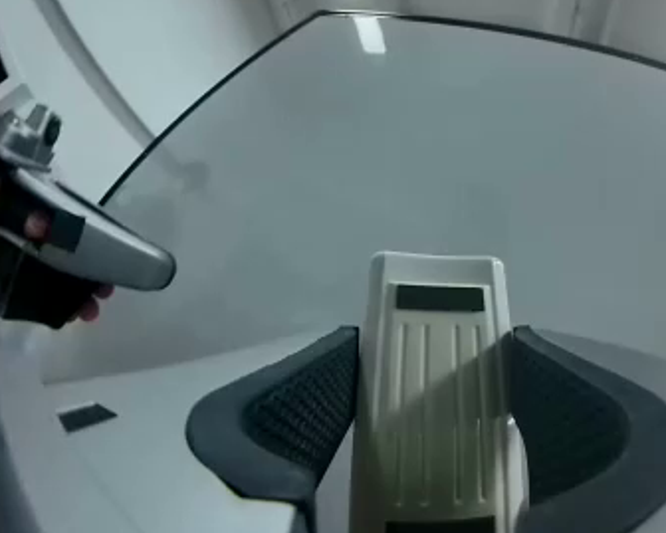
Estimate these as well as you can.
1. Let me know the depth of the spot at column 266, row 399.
~8.8 cm
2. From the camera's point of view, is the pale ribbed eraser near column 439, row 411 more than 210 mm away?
No
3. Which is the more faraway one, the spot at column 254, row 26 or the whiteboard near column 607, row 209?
The spot at column 254, row 26
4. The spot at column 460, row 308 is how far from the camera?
~9.6 cm
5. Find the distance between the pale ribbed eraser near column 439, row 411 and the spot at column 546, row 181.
~21.9 cm
